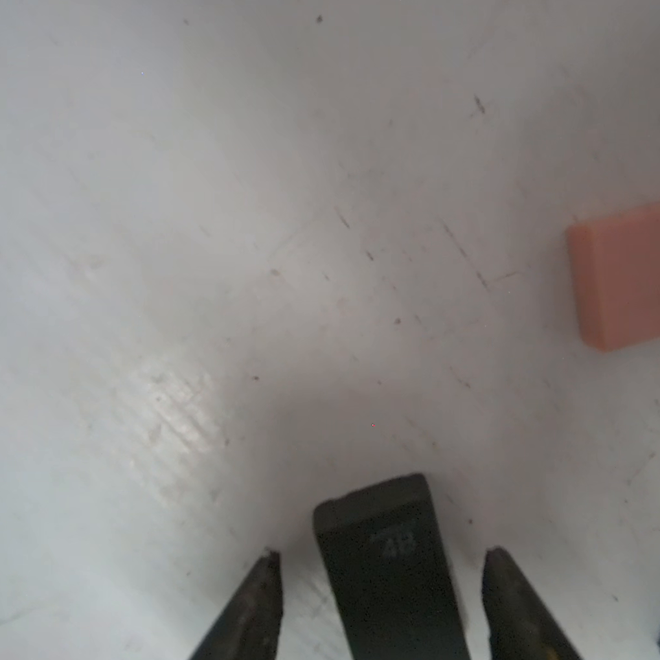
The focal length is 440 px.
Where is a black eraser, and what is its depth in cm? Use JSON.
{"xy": [390, 589], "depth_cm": 9.0}
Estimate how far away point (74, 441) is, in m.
0.09
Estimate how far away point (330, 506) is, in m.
0.09
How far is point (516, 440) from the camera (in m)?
0.10
